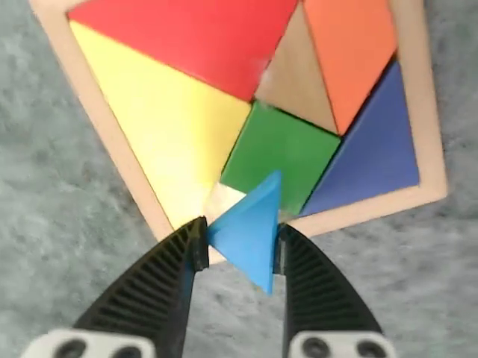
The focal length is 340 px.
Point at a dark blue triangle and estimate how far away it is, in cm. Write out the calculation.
Pixel: (373, 153)
Endpoints: (344, 136), (418, 178)
Size in pixels = √((418 − 344)² + (178 − 136)²) = 85 px
True size ≈ 3.5 cm
Depth = focal length × true size / size in pixels = 340 × 3.5 / 85 = 14.0 cm
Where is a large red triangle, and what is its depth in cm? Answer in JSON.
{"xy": [202, 38], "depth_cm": 12.2}
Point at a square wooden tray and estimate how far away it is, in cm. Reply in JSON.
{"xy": [429, 112], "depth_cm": 12.8}
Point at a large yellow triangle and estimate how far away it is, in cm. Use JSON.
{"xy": [165, 142], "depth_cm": 13.9}
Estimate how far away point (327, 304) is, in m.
0.09
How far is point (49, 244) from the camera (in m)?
0.17
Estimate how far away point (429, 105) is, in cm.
12.7
